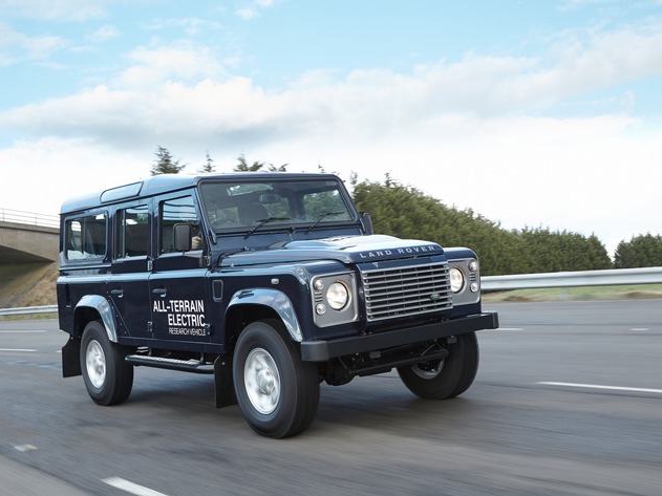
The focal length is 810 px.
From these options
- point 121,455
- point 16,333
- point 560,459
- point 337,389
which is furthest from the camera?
point 16,333

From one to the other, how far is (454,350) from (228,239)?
82.9 inches

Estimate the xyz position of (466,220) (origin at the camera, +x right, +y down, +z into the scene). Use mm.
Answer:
(7610, -1534, 45837)

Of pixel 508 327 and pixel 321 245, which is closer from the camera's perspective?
pixel 321 245

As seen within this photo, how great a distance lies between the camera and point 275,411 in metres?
5.89

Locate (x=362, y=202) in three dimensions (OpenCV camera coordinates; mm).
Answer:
(1181, -1693, 30582)

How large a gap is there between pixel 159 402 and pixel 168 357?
3.22ft

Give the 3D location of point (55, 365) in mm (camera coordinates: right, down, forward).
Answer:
(-4283, 1824, 12635)

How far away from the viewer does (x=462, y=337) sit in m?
6.73

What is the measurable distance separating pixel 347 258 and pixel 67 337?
14067 mm

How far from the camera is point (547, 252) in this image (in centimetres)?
6221

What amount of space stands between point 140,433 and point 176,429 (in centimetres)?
30

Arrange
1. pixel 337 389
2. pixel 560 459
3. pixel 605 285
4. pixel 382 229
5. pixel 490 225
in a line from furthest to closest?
pixel 490 225
pixel 382 229
pixel 605 285
pixel 337 389
pixel 560 459

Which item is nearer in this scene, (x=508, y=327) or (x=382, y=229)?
(x=508, y=327)

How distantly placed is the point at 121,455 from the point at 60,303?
3823 mm

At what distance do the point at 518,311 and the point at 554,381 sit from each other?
25.9 feet

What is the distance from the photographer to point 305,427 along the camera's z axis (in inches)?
232

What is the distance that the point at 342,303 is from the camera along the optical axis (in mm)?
5750

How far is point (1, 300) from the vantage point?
51808mm

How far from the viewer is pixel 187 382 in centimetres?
965

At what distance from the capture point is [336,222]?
7535mm

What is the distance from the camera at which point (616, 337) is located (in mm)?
10418

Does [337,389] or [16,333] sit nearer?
[337,389]
